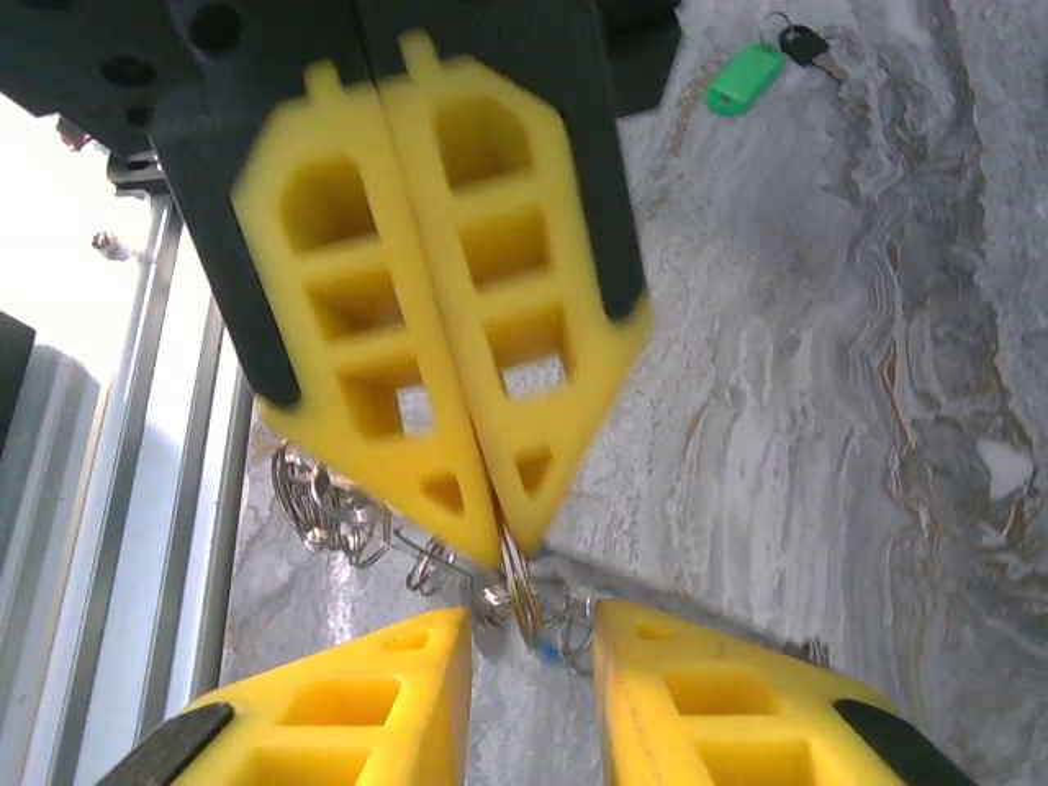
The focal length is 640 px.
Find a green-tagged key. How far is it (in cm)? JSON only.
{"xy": [747, 74], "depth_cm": 30.4}
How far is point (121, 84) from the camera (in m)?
0.086
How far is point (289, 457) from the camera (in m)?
0.256
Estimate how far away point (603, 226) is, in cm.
7.6
